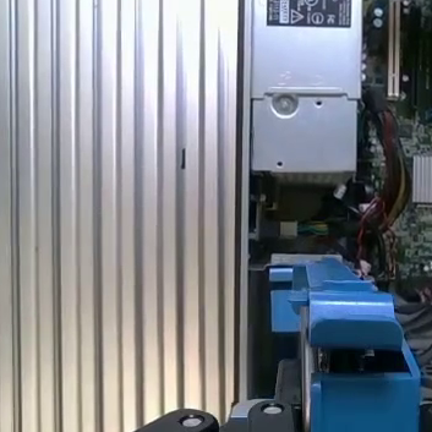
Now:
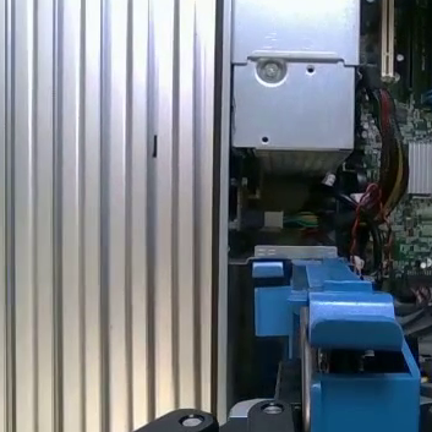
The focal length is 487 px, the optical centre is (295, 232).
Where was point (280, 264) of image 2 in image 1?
[292, 270]
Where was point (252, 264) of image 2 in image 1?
[269, 270]
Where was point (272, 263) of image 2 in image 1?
[286, 269]
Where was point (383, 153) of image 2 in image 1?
[387, 168]
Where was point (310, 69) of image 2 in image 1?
[318, 102]
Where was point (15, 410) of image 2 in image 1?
[61, 395]
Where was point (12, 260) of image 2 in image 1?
[58, 262]
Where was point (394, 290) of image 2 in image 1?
[400, 291]
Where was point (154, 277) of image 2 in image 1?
[183, 277]
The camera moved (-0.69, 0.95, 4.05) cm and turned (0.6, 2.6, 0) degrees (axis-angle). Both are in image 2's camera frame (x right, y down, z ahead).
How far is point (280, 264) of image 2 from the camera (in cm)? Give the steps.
Match in image 1: (292, 270)
Lens distortion: small
With the camera's turn undone = (292, 270) rotated by (-0.6, -2.6, 0) degrees = (270, 275)
Shift in y = 275 − 264 = 11 px
Pixels from centre = 275 − 232 = 43 px
Depth = (focal length × move down − pixels from centre × move ahead) / shift = (487 × 0.95 − 43 × 4.05) / 11 = (462.65 − 174.15) / 11 = 288.5 / 11 = 26.2 cm
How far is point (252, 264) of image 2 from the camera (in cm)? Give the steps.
Match in image 1: (269, 270)
Lens distortion: small
With the camera's turn undone = (269, 270) rotated by (-0.6, -2.6, 0) degrees = (247, 275)
Shift in y = 275 − 264 = 11 px
Pixels from centre = 275 − 232 = 43 px
Depth = (focal length × move down − pixels from centre × move ahead) / shift = (487 × 0.95 − 43 × 4.05) / 11 = (462.65 − 174.15) / 11 = 288.5 / 11 = 26.2 cm
